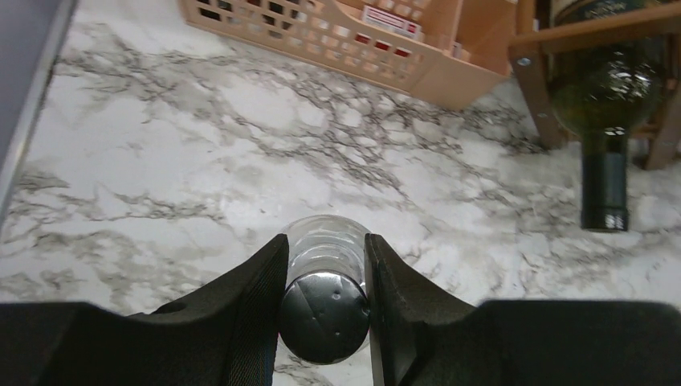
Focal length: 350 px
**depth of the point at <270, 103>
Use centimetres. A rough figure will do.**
37 cm

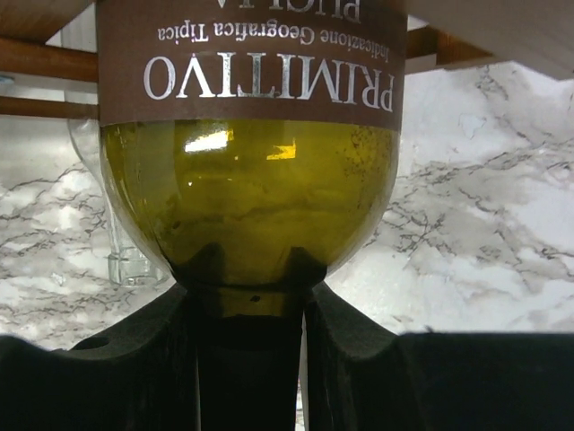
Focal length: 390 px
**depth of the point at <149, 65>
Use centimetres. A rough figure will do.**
8 cm

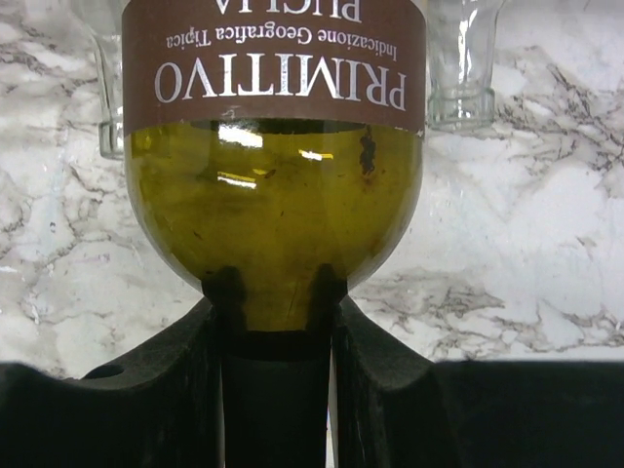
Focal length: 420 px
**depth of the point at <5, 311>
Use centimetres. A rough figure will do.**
26 cm

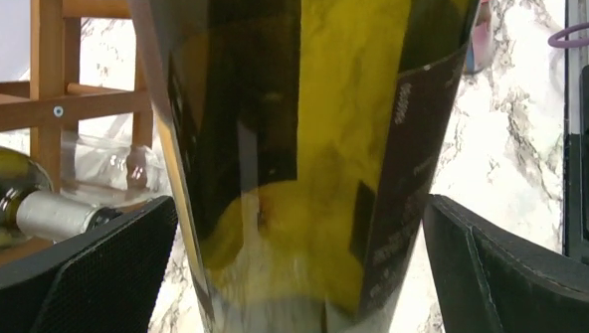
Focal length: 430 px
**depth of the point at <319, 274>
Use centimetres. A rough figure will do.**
11 cm

